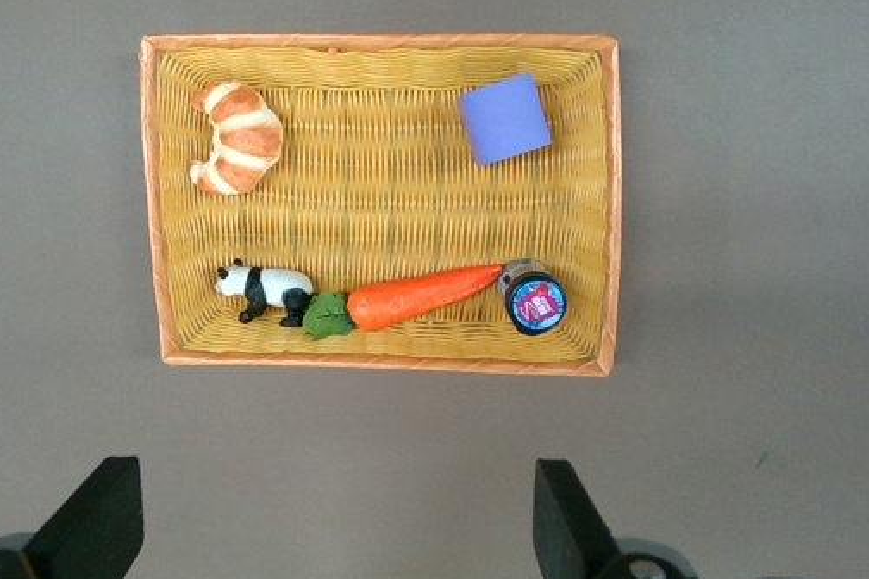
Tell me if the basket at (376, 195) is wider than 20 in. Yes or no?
no

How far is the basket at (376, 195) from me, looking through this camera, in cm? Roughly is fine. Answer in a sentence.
The distance between the lens and the basket at (376, 195) is 62 cm.

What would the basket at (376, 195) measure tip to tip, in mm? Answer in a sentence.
The true length of the basket at (376, 195), not its pixel size, is 395 mm.

